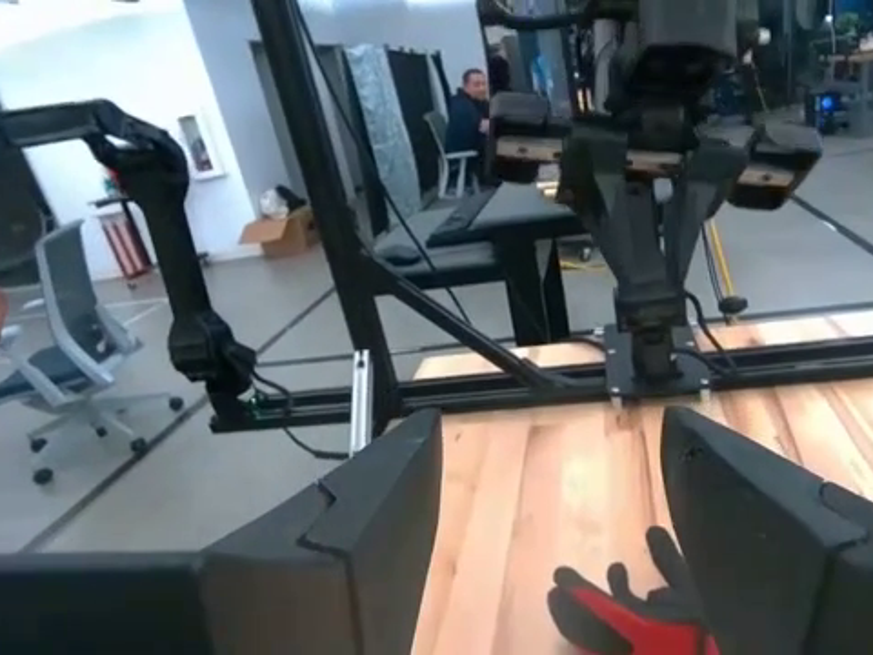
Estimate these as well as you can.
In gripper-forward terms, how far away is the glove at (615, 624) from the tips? 0.204m
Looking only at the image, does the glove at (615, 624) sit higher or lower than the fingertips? lower
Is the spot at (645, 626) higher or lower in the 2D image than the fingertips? lower
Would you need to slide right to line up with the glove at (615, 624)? yep
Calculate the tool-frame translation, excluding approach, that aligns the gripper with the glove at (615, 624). right: 0.068m, down: 0.268m
